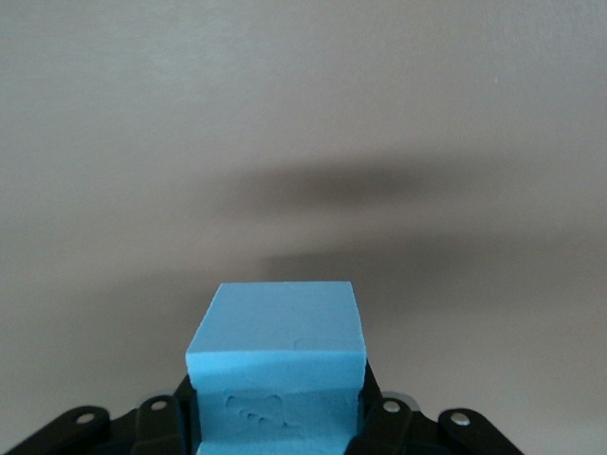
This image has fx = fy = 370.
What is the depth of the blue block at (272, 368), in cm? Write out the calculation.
Actual size ≈ 6.0 cm
Edge pixels: (188, 368), (364, 368)
Apparent size = 364 - 188 = 176 px
Depth = focal length × actual size / apparent size = 370 × 6.0 / 176 = 12.6 cm
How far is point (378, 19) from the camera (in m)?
0.205
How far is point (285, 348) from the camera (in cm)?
12.3
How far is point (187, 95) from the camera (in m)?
0.211
